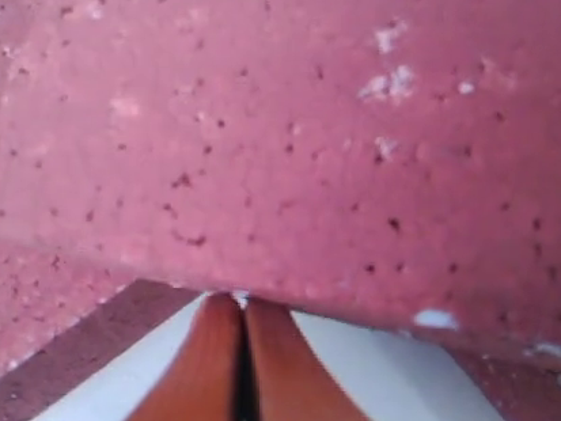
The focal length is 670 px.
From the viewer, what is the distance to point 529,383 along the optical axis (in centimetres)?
16.1

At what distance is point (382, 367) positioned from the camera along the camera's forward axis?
0.646ft

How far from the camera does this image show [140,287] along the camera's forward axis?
0.155m

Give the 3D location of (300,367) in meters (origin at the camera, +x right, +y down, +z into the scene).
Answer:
(0.003, 0.021, 0.091)

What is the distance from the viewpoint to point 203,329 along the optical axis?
0.101m

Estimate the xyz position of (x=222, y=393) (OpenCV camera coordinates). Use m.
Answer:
(-0.007, 0.023, 0.085)

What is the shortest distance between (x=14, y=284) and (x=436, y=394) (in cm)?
11.8

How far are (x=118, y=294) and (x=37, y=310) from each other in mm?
18

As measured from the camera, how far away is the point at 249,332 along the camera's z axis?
10.1 cm

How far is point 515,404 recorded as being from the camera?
6.98 inches

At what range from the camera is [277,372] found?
9.0 cm

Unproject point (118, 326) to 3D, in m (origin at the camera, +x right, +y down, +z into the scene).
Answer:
(-0.041, 0.029, 0.168)

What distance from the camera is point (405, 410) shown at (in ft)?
0.633

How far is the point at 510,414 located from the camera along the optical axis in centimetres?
18.6

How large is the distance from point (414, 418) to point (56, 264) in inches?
4.22

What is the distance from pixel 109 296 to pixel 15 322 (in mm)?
21
